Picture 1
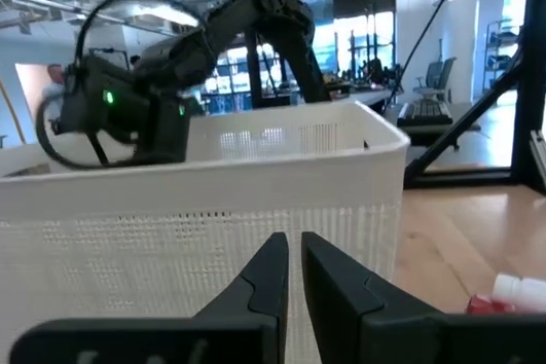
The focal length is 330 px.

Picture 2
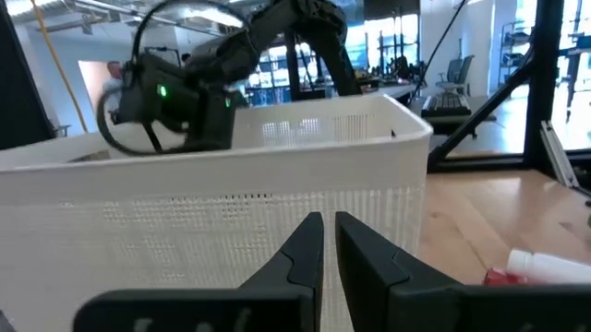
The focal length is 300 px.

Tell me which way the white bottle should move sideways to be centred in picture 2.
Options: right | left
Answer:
left
